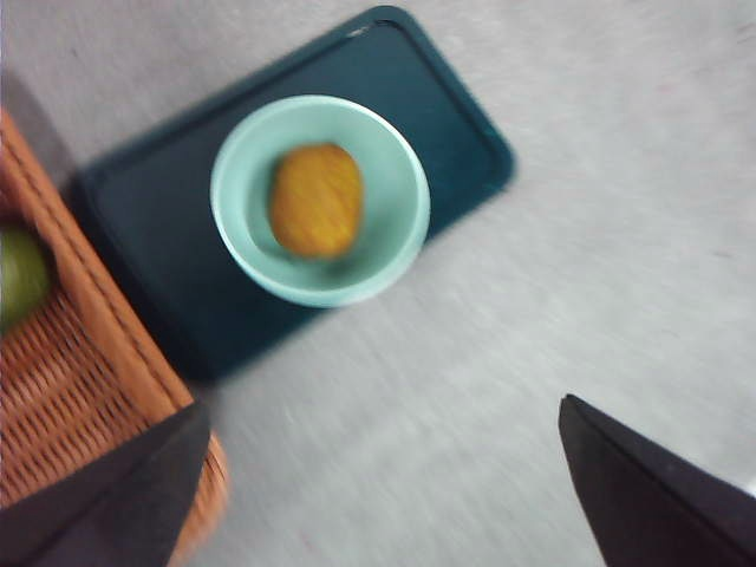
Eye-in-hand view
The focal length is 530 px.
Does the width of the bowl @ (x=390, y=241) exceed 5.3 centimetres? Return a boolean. True
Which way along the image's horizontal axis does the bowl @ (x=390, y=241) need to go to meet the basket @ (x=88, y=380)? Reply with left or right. left
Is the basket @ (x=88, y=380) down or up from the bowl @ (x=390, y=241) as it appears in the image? down
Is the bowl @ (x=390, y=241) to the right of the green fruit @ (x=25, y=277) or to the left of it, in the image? right
